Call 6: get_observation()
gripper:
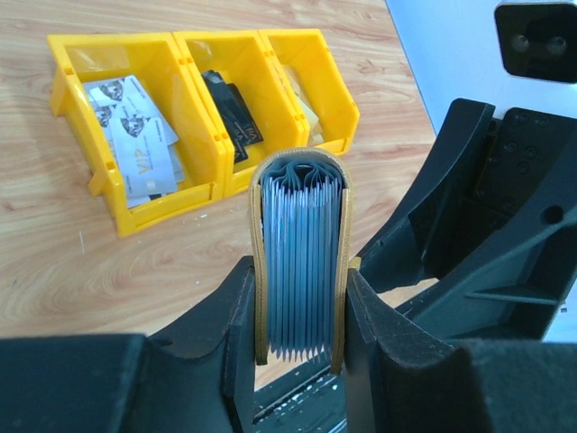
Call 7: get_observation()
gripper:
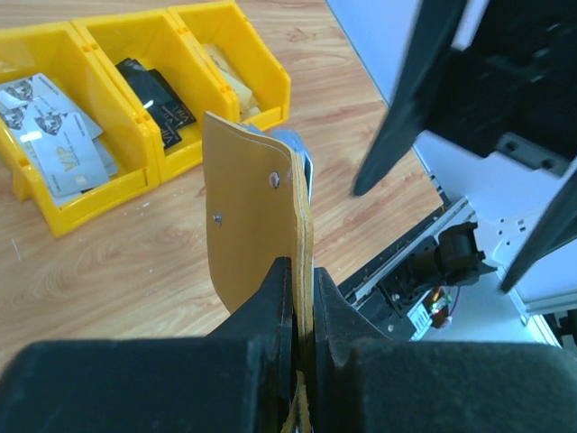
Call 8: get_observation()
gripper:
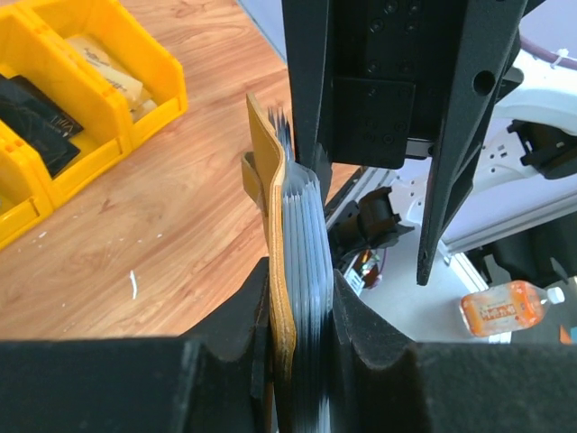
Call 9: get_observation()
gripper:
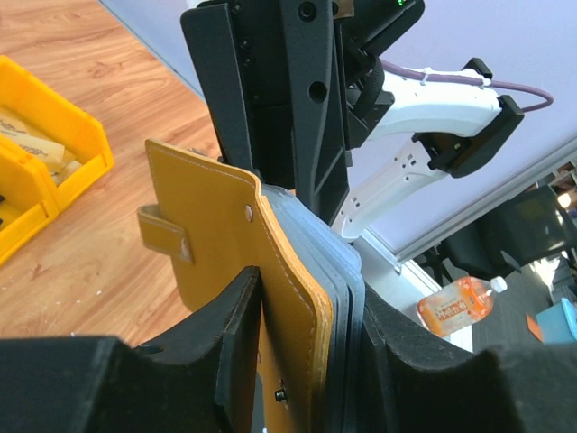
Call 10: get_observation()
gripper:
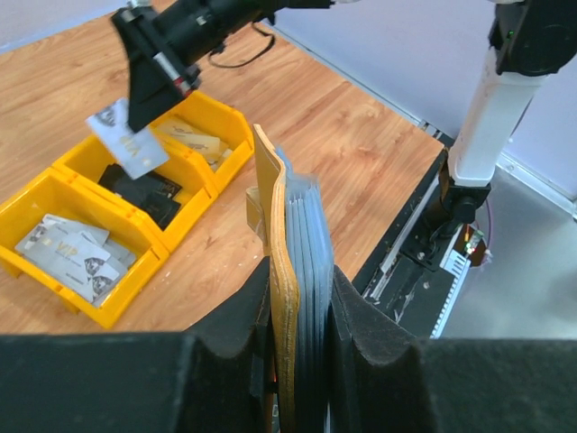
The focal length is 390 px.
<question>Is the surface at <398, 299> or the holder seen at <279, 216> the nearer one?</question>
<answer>The holder seen at <279, 216></answer>
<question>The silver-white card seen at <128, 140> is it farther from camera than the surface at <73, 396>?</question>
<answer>Yes</answer>
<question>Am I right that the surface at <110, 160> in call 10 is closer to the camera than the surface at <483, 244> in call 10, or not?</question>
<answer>Yes</answer>
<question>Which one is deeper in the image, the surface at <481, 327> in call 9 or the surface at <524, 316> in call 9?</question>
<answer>The surface at <524, 316> in call 9</answer>
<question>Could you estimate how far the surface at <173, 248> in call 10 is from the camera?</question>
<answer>Roughly 0.534 meters</answer>
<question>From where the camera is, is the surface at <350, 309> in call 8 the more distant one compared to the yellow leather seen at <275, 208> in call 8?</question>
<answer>No</answer>
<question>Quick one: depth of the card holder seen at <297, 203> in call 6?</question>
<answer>Roughly 0.117 meters</answer>
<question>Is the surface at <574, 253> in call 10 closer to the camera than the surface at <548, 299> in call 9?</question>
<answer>Yes</answer>
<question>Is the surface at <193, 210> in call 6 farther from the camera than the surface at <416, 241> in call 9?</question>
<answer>No</answer>
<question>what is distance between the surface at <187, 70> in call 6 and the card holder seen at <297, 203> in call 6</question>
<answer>Roughly 0.348 meters</answer>
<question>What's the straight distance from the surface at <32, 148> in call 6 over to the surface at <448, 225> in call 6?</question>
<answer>Roughly 0.380 meters</answer>
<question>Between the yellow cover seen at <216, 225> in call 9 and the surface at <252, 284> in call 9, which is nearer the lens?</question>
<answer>The surface at <252, 284> in call 9</answer>
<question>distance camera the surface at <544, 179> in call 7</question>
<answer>Roughly 0.767 meters</answer>
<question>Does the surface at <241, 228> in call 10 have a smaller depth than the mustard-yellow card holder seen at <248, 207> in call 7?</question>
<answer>No</answer>
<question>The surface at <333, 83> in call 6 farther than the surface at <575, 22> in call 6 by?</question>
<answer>Roughly 0.416 meters</answer>
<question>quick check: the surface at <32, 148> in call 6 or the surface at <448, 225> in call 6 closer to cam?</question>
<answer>The surface at <448, 225> in call 6</answer>
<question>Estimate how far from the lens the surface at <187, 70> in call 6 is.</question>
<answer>Roughly 0.412 meters</answer>
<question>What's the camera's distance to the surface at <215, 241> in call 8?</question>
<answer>Roughly 0.549 meters</answer>
